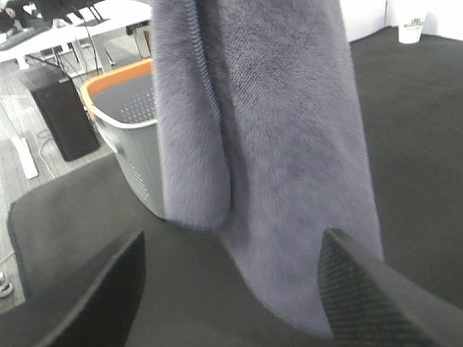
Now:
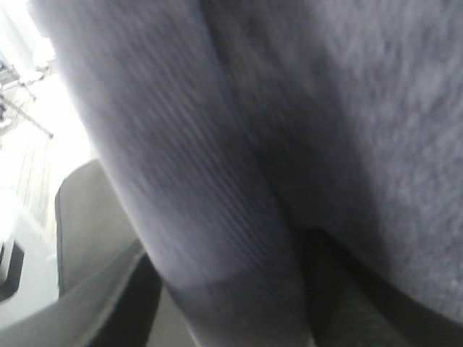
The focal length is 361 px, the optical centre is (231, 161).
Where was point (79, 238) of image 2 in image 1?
[46, 261]
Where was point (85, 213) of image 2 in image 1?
[46, 237]
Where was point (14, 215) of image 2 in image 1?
out of view
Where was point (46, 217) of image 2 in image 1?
out of view
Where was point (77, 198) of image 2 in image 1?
[34, 222]
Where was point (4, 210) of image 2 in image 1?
out of view
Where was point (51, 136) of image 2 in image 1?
out of view
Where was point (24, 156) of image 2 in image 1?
out of view
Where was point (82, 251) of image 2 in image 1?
[52, 274]
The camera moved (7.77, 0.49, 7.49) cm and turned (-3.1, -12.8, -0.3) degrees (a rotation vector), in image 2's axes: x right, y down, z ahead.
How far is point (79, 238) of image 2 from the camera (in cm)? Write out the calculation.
In image 1: (46, 261)
Lens distortion: small
With the camera's turn undone = (46, 261) rotated by (3.1, 12.8, 0.3) degrees = (140, 232)
Shift in x = 140 − 79 = 61 px
Pixels from centre = 140 − 231 = -91 px
Depth = (focal length × move right − pixels from centre × move ahead) ÷ shift = (361 × 7.77 − (-91) × 7.49) ÷ 61 = (2804.97 − (-681.59)) ÷ 61 = 3486.56 ÷ 61 = 57.2 cm
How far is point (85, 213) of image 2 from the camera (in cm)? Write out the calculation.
In image 1: (46, 237)
Lens distortion: small
With the camera's turn undone = (46, 237) rotated by (3.1, 12.8, 0.3) degrees = (140, 211)
Shift in x = 140 − 85 = 55 px
Pixels from centre = 140 − 231 = -91 px
Depth = (focal length × move right − pixels from centre × move ahead) ÷ shift = (361 × 7.77 − (-91) × 7.49) ÷ 55 = (2804.97 − (-681.59)) ÷ 55 = 3486.56 ÷ 55 = 63.4 cm
